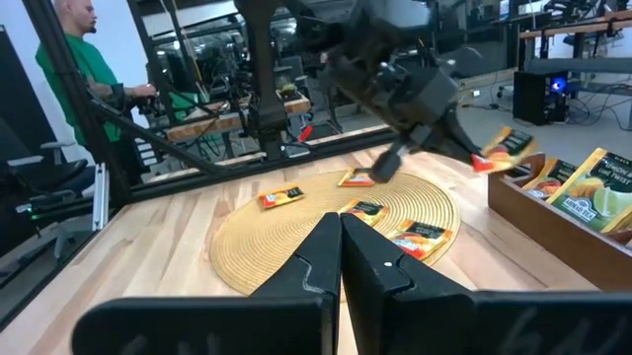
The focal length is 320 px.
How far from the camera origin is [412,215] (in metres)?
0.453

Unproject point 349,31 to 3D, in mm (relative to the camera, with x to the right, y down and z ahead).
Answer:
(36, -152, 330)

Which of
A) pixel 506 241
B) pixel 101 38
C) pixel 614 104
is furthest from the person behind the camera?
pixel 101 38

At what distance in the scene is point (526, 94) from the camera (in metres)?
3.021

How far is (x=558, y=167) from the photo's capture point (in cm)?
40.2

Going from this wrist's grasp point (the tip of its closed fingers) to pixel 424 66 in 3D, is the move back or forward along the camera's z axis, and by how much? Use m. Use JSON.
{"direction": "forward", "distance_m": 0.221}

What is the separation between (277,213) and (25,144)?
3264 mm

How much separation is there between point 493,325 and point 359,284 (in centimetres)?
4.3

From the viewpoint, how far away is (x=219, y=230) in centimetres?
53.1

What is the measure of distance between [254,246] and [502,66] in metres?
4.661

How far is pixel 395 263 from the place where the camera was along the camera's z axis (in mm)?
69

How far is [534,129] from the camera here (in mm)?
2871

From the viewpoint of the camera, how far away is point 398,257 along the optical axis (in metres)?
0.072

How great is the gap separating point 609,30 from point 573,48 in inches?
33.02

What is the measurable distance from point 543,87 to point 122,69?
164.93 inches

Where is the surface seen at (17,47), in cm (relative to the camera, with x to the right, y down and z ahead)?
(-276.0, -120.6, 295.6)

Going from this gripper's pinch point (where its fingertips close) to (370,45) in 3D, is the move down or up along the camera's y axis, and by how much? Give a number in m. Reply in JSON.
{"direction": "up", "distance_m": 0.152}

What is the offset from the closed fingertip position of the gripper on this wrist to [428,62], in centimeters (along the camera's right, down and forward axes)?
(10.6, -13.6, 21.7)

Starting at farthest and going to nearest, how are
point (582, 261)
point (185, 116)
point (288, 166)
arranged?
point (185, 116) → point (288, 166) → point (582, 261)

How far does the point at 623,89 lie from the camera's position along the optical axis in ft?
9.134

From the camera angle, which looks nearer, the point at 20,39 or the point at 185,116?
the point at 185,116

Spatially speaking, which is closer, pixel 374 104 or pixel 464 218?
pixel 374 104

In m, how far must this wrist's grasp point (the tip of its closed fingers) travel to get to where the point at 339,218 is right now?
0.011

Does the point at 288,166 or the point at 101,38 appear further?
the point at 101,38

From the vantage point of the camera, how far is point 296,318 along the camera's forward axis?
0.115 ft

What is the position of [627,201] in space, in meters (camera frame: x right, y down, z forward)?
(0.281, 0.022, 0.285)

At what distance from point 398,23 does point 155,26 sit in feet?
17.485
